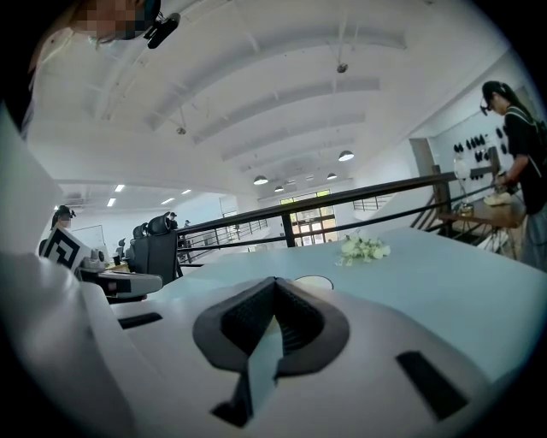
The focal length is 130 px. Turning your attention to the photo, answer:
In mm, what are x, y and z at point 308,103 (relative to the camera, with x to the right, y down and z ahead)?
(916, -3028, 2769)

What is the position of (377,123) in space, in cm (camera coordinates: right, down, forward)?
(307.3, -278.5, 275.6)

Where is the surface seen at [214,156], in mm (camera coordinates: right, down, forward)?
(-2248, -2225, 4341)

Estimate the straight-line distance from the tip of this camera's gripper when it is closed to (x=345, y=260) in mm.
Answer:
394

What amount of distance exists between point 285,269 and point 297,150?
5.199m

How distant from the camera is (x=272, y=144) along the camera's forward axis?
429.8 centimetres

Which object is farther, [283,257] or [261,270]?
[283,257]

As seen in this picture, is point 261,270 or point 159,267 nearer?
point 261,270

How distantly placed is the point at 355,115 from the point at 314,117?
141.2cm

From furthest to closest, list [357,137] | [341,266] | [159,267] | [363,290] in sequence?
[357,137], [159,267], [341,266], [363,290]

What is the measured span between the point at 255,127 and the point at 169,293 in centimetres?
435.1

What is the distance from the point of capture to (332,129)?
12.212 ft

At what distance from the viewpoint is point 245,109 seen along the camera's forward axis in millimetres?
2778

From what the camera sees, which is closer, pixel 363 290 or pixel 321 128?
pixel 363 290

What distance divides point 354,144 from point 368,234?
571.5 cm

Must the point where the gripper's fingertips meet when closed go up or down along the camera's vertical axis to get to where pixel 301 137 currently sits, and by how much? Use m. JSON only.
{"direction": "up", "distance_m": 2.844}

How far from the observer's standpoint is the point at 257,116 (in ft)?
10.124

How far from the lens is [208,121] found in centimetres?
280.5

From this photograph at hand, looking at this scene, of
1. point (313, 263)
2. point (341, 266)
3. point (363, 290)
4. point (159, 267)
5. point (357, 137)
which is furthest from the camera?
point (357, 137)

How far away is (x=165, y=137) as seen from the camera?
7.985 ft

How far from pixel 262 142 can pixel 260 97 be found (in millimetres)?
1756

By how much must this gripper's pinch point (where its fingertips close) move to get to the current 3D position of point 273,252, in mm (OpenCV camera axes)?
(-4, 155, 615)

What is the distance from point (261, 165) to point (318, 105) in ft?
10.511

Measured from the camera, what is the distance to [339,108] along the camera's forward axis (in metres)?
2.854

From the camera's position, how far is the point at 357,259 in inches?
15.23

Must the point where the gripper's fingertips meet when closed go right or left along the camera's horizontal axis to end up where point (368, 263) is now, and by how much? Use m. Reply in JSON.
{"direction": "right", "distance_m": 0.304}

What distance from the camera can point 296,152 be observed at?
4846 mm
